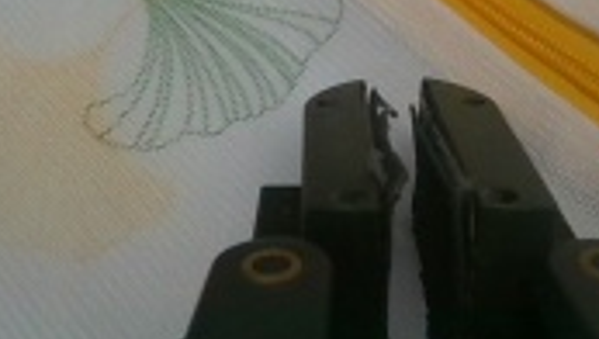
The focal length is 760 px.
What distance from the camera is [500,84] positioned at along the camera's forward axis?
11.3cm

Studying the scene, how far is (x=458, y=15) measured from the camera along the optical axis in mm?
118

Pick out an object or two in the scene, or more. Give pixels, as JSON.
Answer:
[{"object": "mesh", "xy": [167, 36]}]

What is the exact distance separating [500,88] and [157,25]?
5.7 centimetres

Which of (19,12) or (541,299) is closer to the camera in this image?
(541,299)

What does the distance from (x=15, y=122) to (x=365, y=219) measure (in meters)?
0.076

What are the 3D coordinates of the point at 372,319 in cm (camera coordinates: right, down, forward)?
(0.7, 1.5, 7.7)

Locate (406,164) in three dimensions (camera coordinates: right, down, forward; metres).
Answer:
(0.014, -0.001, 0.096)

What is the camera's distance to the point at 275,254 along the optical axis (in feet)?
0.232

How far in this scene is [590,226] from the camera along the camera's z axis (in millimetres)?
104

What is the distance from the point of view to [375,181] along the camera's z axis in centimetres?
7.8

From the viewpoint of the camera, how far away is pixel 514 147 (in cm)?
7.9

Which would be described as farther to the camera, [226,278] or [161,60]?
[161,60]

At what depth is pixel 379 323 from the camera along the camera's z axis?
7.7 centimetres

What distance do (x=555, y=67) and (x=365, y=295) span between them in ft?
0.183

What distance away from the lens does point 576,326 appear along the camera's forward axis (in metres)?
0.061

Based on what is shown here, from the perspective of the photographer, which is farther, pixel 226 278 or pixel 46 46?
pixel 46 46

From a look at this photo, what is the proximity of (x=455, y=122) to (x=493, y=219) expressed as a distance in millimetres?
17
